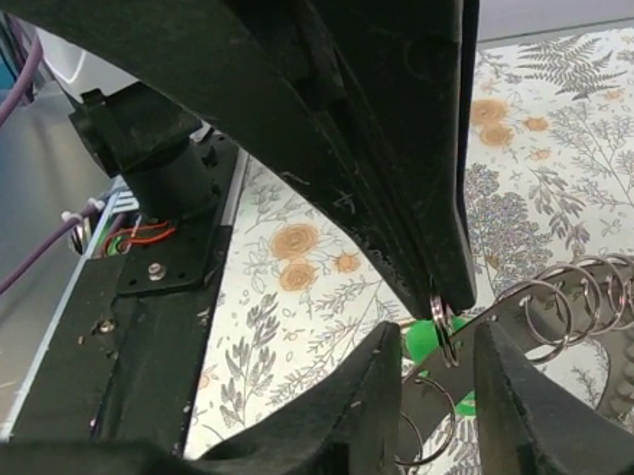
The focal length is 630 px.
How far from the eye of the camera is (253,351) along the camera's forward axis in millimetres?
448

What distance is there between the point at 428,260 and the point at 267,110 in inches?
2.00

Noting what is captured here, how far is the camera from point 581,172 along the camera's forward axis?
0.485m

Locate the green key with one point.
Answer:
(418, 334)

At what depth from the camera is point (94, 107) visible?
462 millimetres

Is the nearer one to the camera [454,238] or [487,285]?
[454,238]

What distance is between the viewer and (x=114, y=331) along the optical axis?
1.621ft

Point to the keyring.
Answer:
(595, 296)

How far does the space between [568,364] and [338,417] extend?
32.4 centimetres

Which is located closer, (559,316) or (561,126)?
(559,316)

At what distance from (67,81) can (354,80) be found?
405mm

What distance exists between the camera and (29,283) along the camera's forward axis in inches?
22.23

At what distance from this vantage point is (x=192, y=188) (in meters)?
0.551

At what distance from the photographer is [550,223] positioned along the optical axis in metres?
0.456

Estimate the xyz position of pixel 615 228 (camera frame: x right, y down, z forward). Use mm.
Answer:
(221, -7, 433)

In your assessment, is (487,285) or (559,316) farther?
(487,285)

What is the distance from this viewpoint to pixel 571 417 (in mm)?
81

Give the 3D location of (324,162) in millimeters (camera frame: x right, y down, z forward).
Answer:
(2, -13, 114)

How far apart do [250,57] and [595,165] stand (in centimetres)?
46.4
